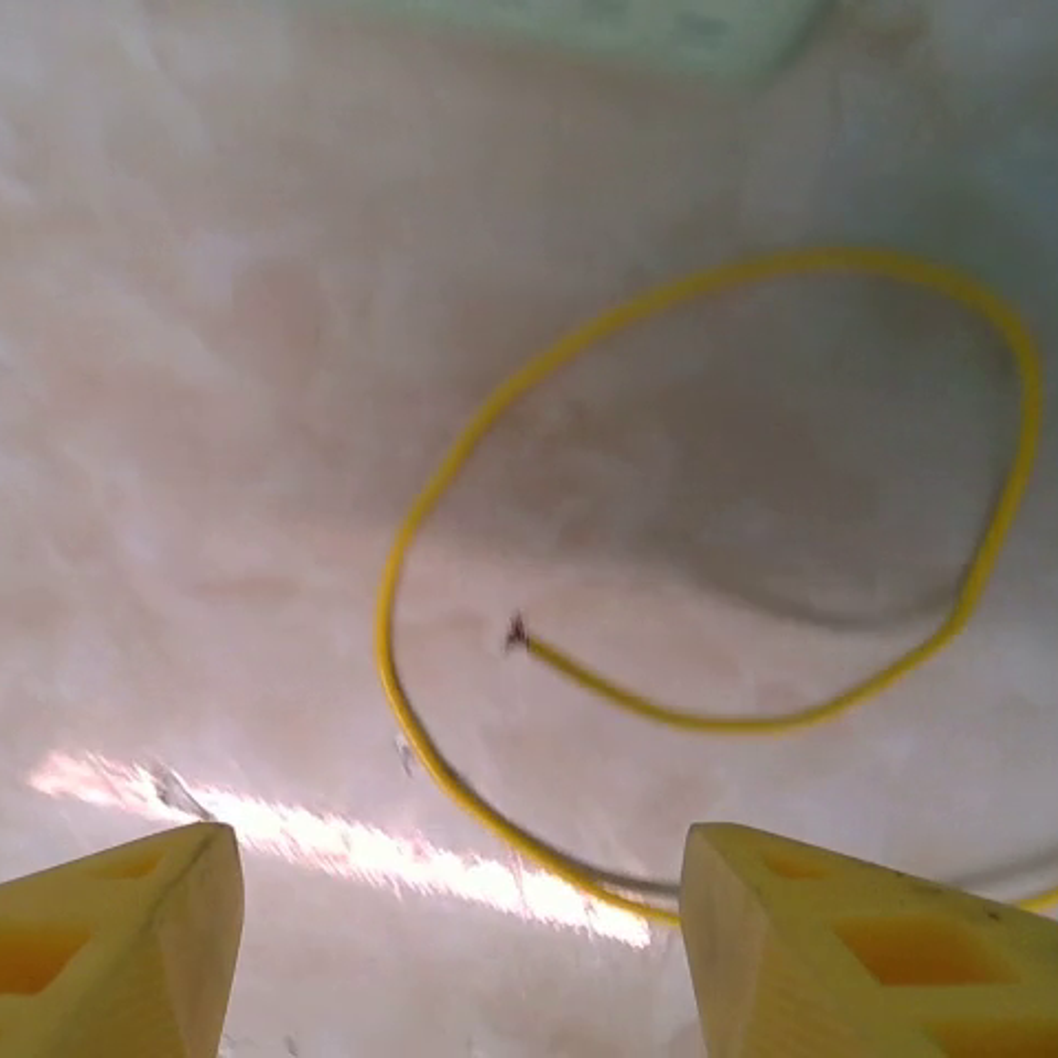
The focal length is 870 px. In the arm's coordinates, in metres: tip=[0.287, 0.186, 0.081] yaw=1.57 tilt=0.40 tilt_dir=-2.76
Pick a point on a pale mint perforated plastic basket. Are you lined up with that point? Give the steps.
Pale mint perforated plastic basket: pixel (728, 38)
Where the gripper would land: (517, 692)
Error right in the image ≈ 0.036 m
Error up in the image ≈ 0.116 m
Image right, in the arm's axes = (cos(yaw), sin(yaw)) = (cos(1.57), sin(1.57)) = (0.001, 1.000)
Image up, in the arm's axes = (-sin(yaw), cos(yaw)) = (-1.000, 0.001)
Move = error right × image right + error up × image up = 0.036 × (0.001, 1.000) + 0.116 × (-1.000, 0.001) = (-0.116, 0.036) m
Target = tip + move = (0.287, 0.186) + (-0.116, 0.036) = (0.171, 0.222) m
Length of the move = √((-0.116)² + 0.036²) = 0.121 m
Lined up (within 0.02 m)? 0.121 ≥ 0.02, so no
